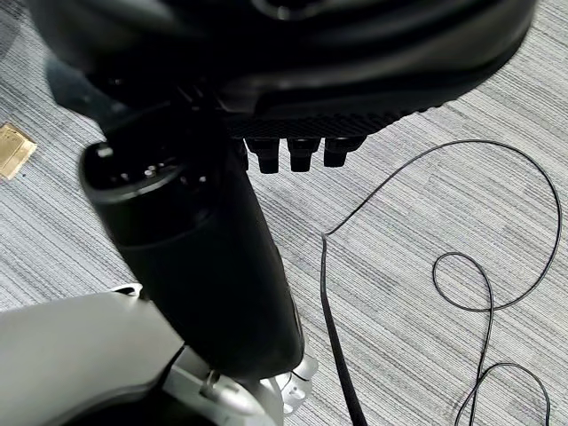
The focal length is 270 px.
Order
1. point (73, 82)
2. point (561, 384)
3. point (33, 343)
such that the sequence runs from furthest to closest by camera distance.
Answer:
point (561, 384)
point (33, 343)
point (73, 82)

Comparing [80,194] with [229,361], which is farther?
[80,194]

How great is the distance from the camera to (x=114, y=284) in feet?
2.129

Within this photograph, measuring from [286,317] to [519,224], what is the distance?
77.4 cm

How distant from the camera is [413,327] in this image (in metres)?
0.609

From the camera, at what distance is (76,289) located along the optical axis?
648mm

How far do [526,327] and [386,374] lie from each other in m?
0.336

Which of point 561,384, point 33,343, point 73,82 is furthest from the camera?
point 561,384

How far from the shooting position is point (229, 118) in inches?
2.40

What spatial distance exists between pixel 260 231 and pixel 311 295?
578 millimetres

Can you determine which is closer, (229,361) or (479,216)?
(229,361)

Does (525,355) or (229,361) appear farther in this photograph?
(525,355)

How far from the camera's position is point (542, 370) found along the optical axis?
586 millimetres

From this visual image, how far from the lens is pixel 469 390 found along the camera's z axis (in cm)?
58.9

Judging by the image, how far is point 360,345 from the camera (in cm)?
60.6

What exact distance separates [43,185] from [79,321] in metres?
0.832

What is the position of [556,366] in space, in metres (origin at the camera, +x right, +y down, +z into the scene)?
(0.609, 0.325, 0.585)

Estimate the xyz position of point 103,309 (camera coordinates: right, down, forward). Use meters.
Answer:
(-0.061, 0.030, 0.090)

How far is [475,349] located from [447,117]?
55.7cm

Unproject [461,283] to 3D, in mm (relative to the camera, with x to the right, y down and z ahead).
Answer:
(410, 144, 620)

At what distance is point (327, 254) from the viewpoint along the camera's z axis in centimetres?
63.6

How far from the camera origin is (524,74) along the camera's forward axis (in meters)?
0.696

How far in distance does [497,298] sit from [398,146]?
1.383ft
